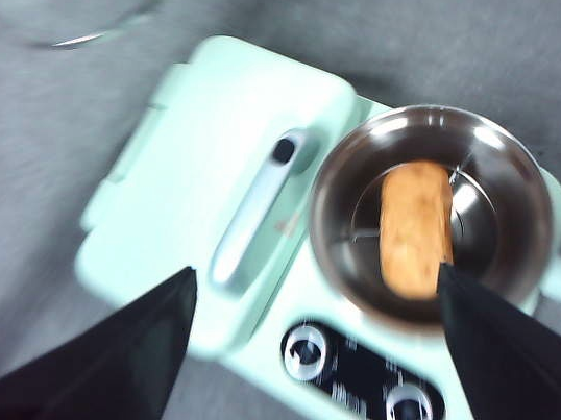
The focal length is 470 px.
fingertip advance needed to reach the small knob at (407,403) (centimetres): 14.7
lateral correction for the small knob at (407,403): right
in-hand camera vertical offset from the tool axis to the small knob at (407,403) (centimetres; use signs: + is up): -20.4
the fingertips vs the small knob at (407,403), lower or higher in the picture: higher
